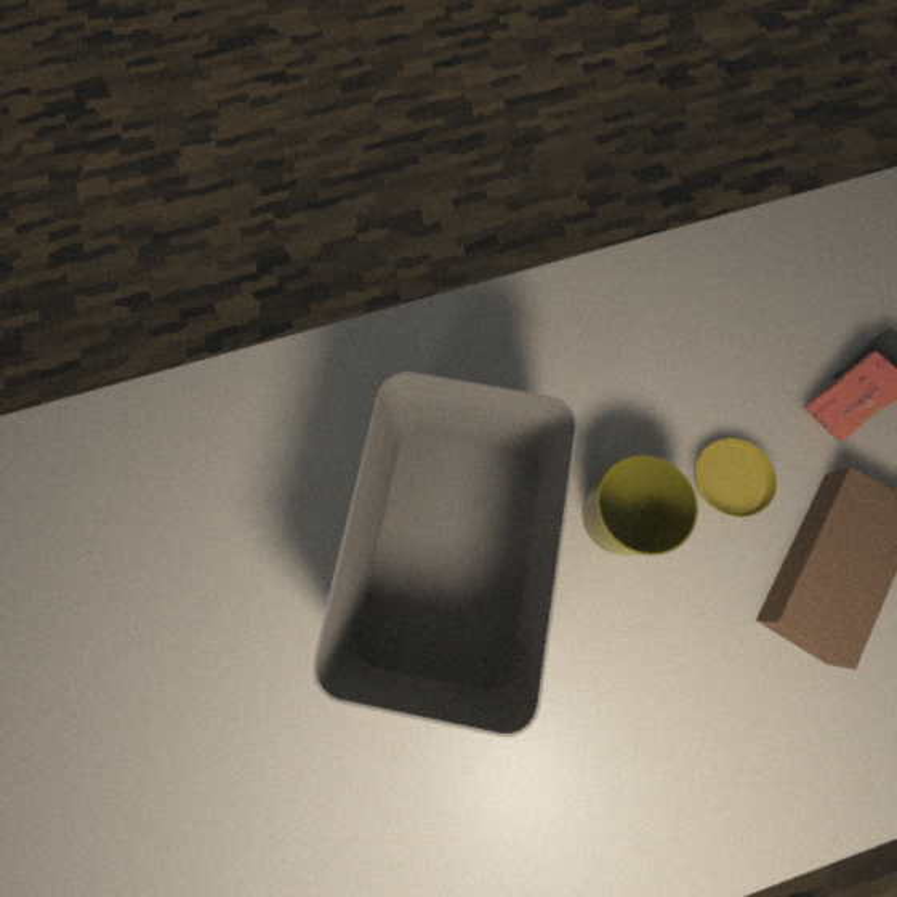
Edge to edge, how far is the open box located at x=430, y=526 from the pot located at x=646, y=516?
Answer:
0.05 m
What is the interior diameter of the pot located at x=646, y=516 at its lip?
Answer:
0.10 m
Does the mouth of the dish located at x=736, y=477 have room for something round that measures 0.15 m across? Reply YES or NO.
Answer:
NO
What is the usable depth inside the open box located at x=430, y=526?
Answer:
0.19 m
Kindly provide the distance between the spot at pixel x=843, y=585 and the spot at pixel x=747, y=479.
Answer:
0.15 m
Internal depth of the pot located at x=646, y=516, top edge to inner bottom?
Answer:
0.09 m
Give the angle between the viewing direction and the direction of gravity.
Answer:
15°
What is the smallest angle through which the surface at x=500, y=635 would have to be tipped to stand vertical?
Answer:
90°
